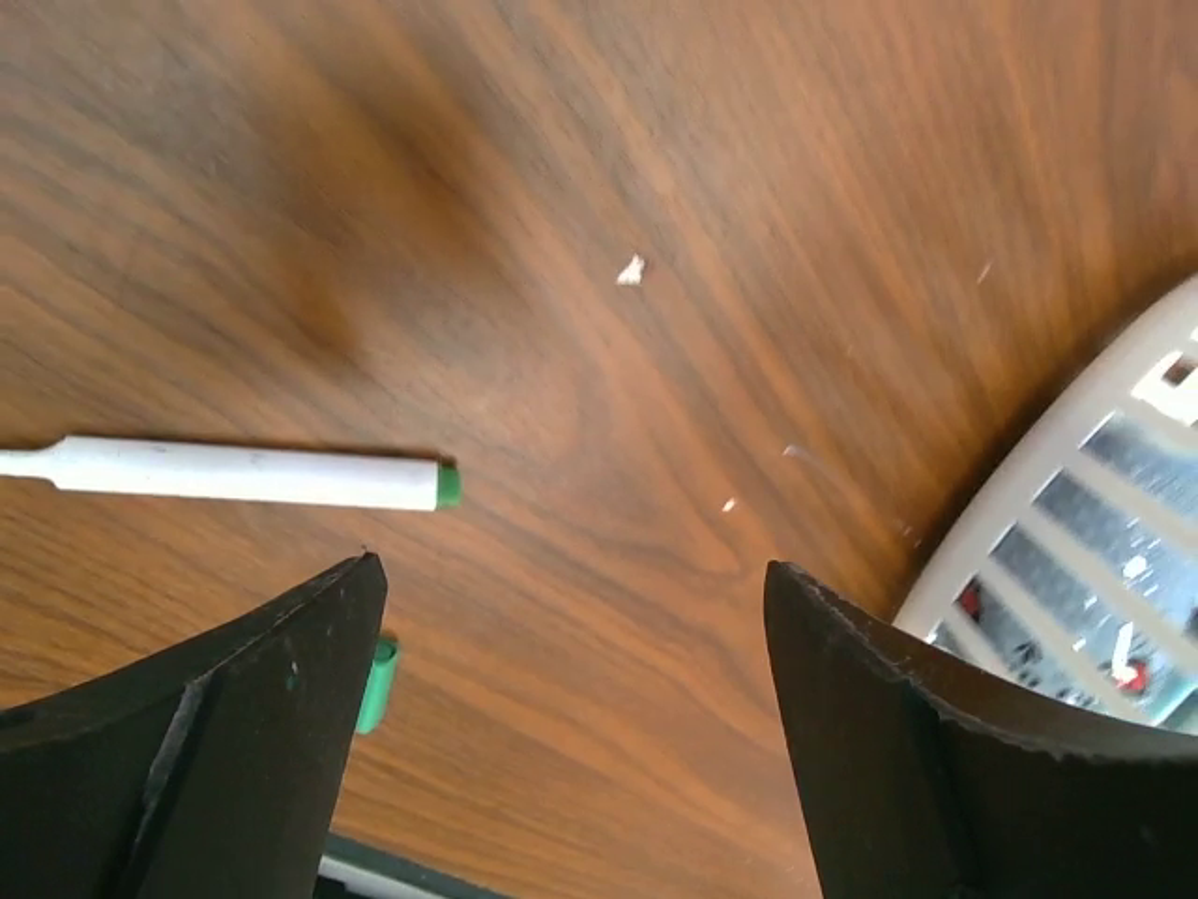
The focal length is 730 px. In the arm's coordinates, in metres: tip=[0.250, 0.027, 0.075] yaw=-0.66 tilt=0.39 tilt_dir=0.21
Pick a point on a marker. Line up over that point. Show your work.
Marker: at (81, 463)
Where the gripper would land: (517, 425)
Offset right in the picture ≈ -0.103 m
Offset up in the picture ≈ 0.007 m, after correcting for the viewing angle (in raw pixels, the point is below the landing spot)
Picture right, in the arm's axes = (cos(yaw), sin(yaw)) = (cos(-0.66), sin(-0.66)) = (0.790, -0.613)
Picture up, in the arm's axes = (-sin(yaw), cos(yaw)) = (0.613, 0.790)
Move = offset right × picture right + offset up × picture up = -0.103 × (0.790, -0.613) + 0.007 × (0.613, 0.790) = (-0.077, 0.069) m
Target = tip + move = (0.250, 0.027) + (-0.077, 0.069) = (0.173, 0.096) m
Distance to move = √((-0.077)² + 0.069²) = 0.103 m
Lined up before moving (within 0.02 m)? 0.103 ≥ 0.02, so no
